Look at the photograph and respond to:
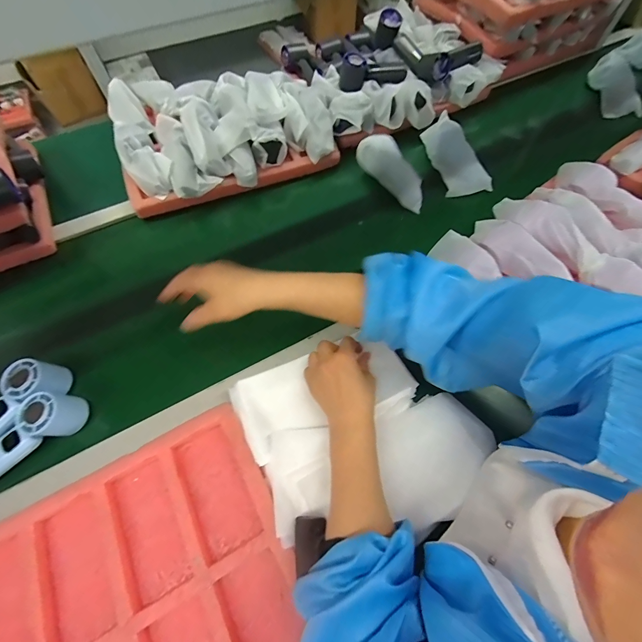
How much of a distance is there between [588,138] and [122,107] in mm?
1193

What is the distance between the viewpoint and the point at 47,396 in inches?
16.18

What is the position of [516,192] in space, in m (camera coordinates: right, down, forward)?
(0.685, -0.449, 1.111)

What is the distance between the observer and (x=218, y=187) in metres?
0.627

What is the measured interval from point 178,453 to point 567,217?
2.232 ft

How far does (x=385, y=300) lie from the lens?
348 millimetres

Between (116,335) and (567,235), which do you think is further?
(116,335)

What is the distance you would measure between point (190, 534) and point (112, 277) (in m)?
0.568

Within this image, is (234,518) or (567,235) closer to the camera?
(234,518)

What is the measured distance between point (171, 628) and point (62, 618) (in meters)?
0.121

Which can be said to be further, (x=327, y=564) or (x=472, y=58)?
(x=472, y=58)

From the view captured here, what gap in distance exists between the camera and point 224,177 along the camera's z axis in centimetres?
63.3

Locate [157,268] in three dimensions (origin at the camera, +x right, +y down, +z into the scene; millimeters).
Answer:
(-365, -118, 707)

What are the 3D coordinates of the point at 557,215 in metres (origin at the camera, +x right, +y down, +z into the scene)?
(0.388, -0.173, 0.521)

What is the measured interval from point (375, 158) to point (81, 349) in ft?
2.212

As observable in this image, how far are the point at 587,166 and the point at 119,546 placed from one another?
36.69 inches

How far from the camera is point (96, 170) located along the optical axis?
0.754m

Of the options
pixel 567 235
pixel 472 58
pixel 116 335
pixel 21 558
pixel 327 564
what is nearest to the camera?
pixel 327 564

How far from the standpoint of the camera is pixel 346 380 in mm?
381

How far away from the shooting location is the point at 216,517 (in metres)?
0.380

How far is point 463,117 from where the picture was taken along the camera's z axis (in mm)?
918

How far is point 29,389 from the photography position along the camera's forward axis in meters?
0.423

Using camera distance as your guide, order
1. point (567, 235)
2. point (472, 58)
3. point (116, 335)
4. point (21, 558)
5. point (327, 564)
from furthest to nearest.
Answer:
point (472, 58) > point (116, 335) > point (567, 235) > point (21, 558) > point (327, 564)
